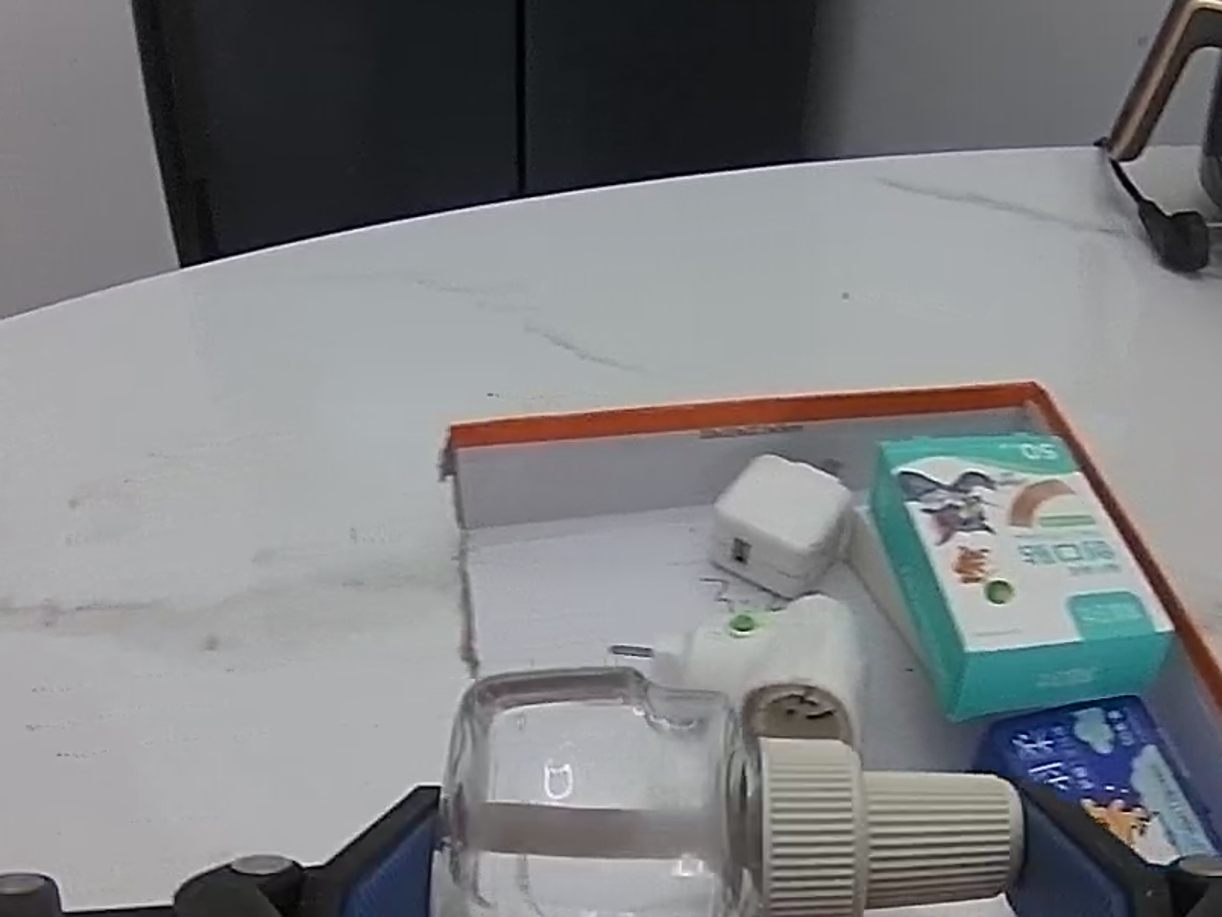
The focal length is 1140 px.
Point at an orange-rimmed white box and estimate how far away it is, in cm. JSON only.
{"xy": [577, 509], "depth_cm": 42.0}
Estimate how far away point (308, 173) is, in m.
1.26
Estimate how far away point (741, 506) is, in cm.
39.5
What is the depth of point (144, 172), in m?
1.12
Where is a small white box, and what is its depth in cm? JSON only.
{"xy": [781, 516], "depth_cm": 39.3}
